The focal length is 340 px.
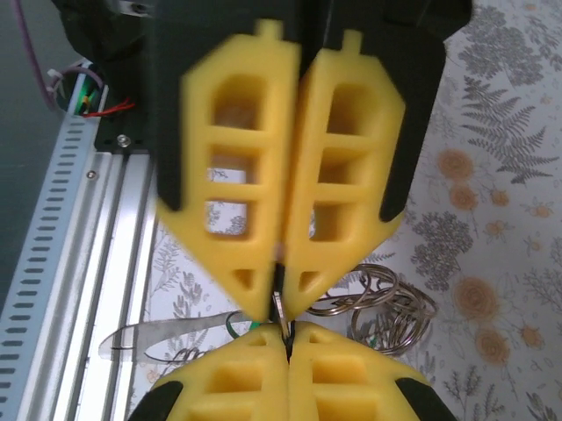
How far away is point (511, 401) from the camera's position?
0.934ft

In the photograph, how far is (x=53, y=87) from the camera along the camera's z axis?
41.7cm

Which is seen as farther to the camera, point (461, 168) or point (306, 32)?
point (461, 168)

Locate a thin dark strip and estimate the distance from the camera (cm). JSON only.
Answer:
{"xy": [280, 303], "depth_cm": 8.0}

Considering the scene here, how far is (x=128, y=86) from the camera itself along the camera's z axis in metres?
0.382

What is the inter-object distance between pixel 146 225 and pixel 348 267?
1.023ft

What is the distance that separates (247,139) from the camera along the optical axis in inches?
2.58

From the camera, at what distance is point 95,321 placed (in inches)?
12.26

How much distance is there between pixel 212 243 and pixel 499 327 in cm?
33.3

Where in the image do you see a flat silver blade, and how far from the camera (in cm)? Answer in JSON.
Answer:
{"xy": [176, 331], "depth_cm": 30.7}

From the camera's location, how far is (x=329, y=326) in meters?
0.305

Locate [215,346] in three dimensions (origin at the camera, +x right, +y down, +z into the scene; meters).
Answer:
(-0.060, 0.120, 0.302)

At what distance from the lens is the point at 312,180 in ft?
0.231

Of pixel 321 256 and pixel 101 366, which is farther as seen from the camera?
pixel 101 366

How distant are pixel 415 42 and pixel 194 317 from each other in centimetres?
29.9

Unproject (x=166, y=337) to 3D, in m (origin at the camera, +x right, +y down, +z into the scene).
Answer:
(-0.105, 0.114, 0.305)

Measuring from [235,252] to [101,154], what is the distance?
0.374 m

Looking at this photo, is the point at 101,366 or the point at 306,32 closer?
the point at 306,32

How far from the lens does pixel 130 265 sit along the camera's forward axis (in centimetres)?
33.3
